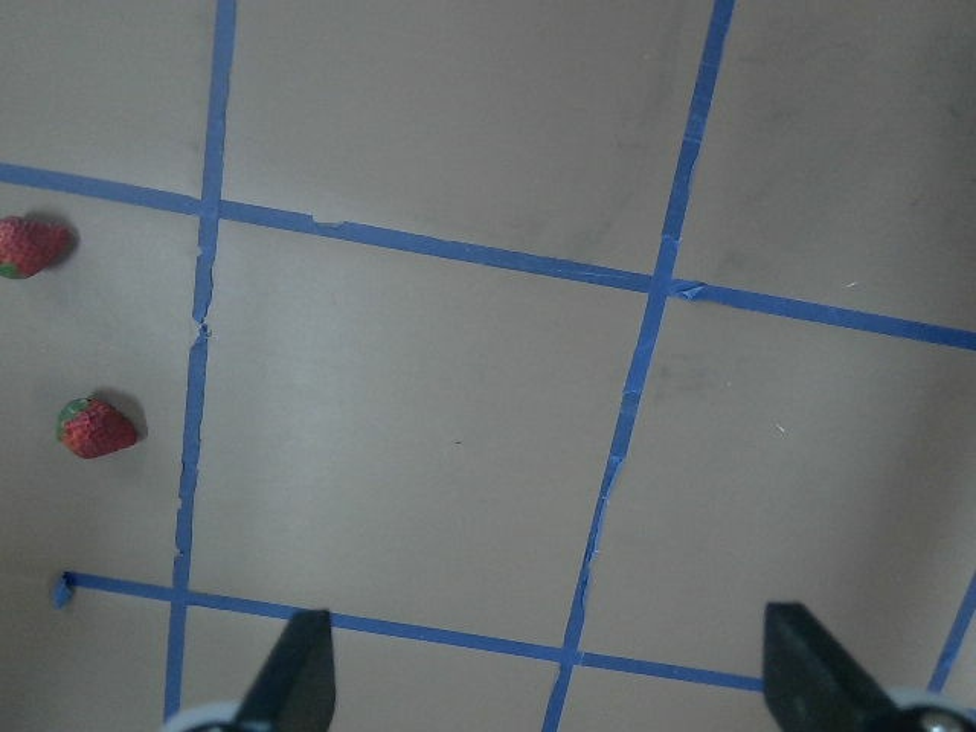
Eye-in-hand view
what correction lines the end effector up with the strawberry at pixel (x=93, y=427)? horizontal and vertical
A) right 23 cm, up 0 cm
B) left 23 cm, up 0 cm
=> B
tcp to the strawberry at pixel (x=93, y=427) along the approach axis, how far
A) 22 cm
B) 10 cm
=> A
